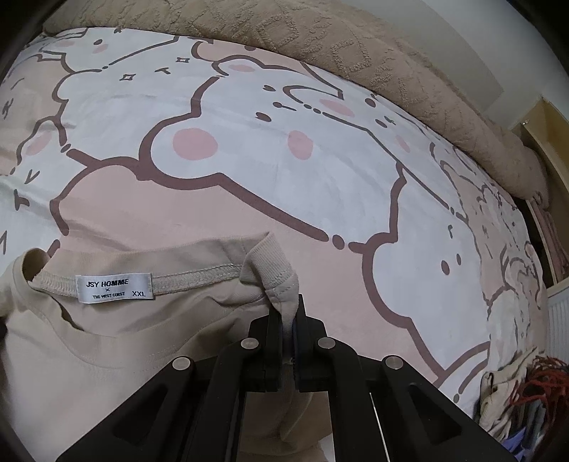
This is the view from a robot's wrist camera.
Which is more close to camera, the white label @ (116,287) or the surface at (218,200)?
The white label @ (116,287)
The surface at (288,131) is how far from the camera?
Approximately 213 mm
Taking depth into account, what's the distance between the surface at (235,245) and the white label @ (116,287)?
Approximately 72 mm
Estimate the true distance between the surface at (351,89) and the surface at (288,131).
Approximately 283 mm
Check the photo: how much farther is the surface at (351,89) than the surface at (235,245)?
Approximately 242 mm
